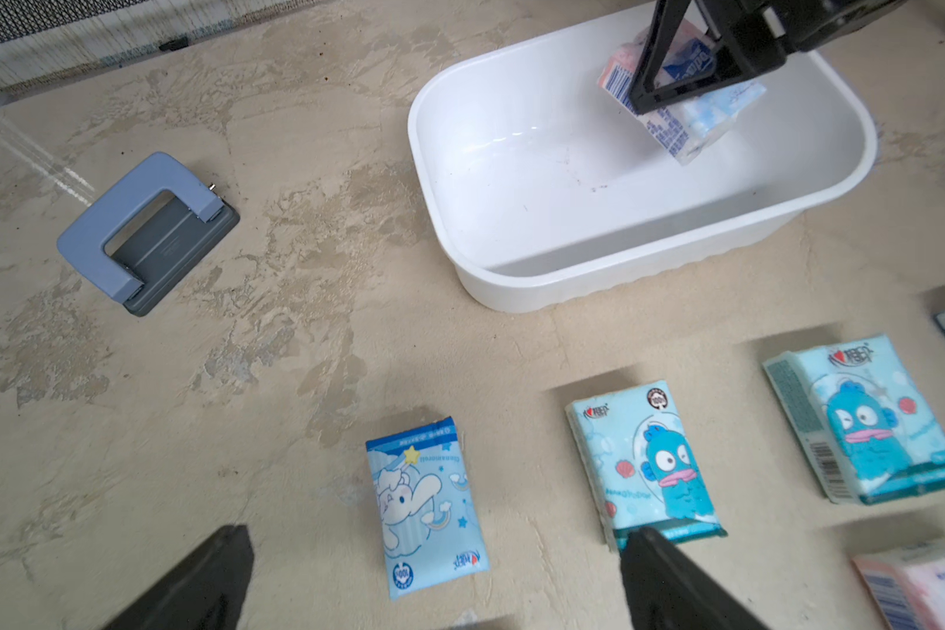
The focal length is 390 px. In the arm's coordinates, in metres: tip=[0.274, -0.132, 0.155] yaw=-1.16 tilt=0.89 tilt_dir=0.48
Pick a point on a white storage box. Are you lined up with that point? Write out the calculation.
White storage box: at (564, 280)
Going straight down, the gripper lands at: (462, 527)
Offset right in the image ≈ 0.057 m
Offset up in the image ≈ 0.107 m
Image right, in the arm's axes = (cos(yaw), sin(yaw)) = (cos(-1.16), sin(-1.16)) = (0.399, -0.917)
Image up, in the arm's axes = (-sin(yaw), cos(yaw)) = (0.917, 0.399)
Move = offset right × image right + offset up × image up = 0.057 × (0.399, -0.917) + 0.107 × (0.917, 0.399) = (0.121, -0.010) m
Goal = tip + move = (0.274, -0.132) + (0.121, -0.010) = (0.395, -0.142) m
Length of the move = √(0.121² + (-0.010)²) = 0.121 m
Lined up (within 0.02 m)? 0.121 ≥ 0.02, so no
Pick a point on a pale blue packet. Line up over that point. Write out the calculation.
Pale blue packet: at (426, 512)
Going straight down, the gripper lands at: (462, 527)
Offset right in the image ≈ -0.018 m
Offset up in the image ≈ 0.007 m
Image right, in the arm's axes = (cos(yaw), sin(yaw)) = (cos(-1.16), sin(-1.16)) = (0.399, -0.917)
Image up, in the arm's axes = (-sin(yaw), cos(yaw)) = (0.917, 0.399)
Move = offset right × image right + offset up × image up = -0.018 × (0.399, -0.917) + 0.007 × (0.917, 0.399) = (-0.001, 0.019) m
Goal = tip + move = (0.274, -0.132) + (-0.001, 0.019) = (0.273, -0.113) m
Length of the move = √((-0.001)² + 0.019²) = 0.019 m
Lined up already (within 0.02 m)? 0.019 < 0.02, so yes
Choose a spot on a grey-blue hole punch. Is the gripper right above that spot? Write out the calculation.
Grey-blue hole punch: at (149, 231)
Going straight down, the gripper lands at: (462, 527)
Offset right in the image ≈ -0.235 m
Offset up in the image ≈ 0.193 m
Image right, in the arm's axes = (cos(yaw), sin(yaw)) = (cos(-1.16), sin(-1.16)) = (0.399, -0.917)
Image up, in the arm's axes = (-sin(yaw), cos(yaw)) = (0.917, 0.399)
Move = offset right × image right + offset up × image up = -0.235 × (0.399, -0.917) + 0.193 × (0.917, 0.399) = (0.083, 0.293) m
Goal = tip + move = (0.274, -0.132) + (0.083, 0.293) = (0.357, 0.161) m
Length of the move = √(0.083² + 0.293²) = 0.305 m
Lined up (within 0.02 m)? 0.305 ≥ 0.02, so no
